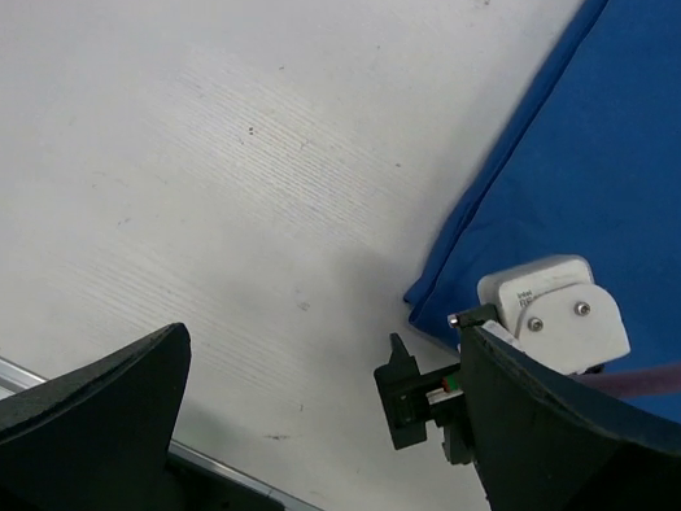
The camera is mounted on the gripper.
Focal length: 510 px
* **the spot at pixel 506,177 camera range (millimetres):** 386
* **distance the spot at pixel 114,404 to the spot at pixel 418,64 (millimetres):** 357
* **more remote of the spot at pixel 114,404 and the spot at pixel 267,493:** spot at pixel 267,493
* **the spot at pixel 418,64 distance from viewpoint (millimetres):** 393
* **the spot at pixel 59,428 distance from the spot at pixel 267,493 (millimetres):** 354
